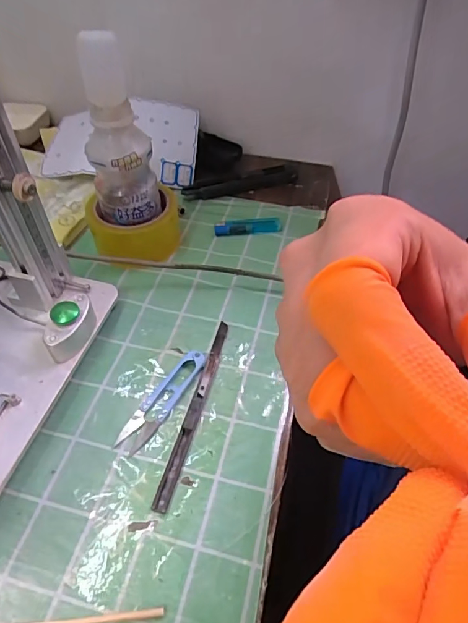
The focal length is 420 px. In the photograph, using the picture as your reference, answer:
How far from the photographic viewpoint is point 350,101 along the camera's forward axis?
610 millimetres

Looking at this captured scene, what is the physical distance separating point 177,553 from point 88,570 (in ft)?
0.189

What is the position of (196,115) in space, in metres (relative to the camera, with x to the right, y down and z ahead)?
(-0.050, -0.262, 0.562)

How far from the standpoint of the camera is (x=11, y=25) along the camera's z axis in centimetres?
53.6

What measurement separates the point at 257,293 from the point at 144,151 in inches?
6.92

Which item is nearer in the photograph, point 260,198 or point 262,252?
point 262,252

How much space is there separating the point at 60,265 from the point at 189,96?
0.924ft

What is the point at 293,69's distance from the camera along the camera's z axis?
58.6 centimetres

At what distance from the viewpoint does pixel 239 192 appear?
1.780 ft

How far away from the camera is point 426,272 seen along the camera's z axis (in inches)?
5.37

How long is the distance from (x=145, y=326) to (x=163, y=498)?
0.529ft

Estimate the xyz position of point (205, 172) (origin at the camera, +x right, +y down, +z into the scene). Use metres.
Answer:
(-0.038, -0.184, 0.554)

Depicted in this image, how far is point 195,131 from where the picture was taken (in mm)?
558

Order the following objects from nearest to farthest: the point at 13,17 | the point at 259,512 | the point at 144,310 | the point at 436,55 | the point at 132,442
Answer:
the point at 259,512
the point at 132,442
the point at 144,310
the point at 436,55
the point at 13,17

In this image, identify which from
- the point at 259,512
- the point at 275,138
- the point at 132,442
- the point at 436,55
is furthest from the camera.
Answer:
the point at 275,138

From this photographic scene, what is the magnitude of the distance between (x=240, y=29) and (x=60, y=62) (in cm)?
27.0

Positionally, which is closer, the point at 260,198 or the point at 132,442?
the point at 132,442

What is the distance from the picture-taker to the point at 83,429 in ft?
1.100

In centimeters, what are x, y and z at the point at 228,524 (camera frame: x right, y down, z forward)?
(-0.4, 14.8, 29.2)

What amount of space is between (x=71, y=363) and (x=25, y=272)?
0.287 ft

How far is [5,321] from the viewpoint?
37.6cm

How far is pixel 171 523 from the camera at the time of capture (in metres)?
0.293

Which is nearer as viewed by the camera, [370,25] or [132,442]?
[132,442]
